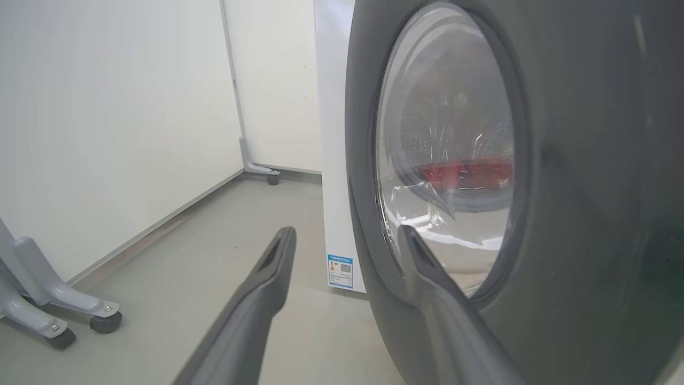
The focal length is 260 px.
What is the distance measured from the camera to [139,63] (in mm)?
741

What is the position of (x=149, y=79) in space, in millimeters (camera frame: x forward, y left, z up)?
(779, 585, 348)

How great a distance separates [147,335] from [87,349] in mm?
123

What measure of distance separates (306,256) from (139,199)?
0.552 m

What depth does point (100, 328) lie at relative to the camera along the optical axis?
573mm

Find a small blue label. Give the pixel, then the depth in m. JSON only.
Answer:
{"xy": [341, 270], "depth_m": 0.614}

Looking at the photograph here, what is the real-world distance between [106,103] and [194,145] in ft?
1.060

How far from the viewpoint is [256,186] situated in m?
1.233

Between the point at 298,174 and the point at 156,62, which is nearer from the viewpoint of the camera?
the point at 156,62

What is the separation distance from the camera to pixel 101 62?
2.124ft

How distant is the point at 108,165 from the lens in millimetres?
697

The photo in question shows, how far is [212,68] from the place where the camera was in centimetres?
101.2

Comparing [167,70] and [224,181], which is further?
[224,181]

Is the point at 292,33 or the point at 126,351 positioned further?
the point at 292,33

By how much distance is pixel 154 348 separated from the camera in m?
0.540

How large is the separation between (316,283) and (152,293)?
43.3 cm

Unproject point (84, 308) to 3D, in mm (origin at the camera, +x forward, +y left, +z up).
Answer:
(581, 592, -268)

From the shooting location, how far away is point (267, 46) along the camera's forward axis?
1.019m
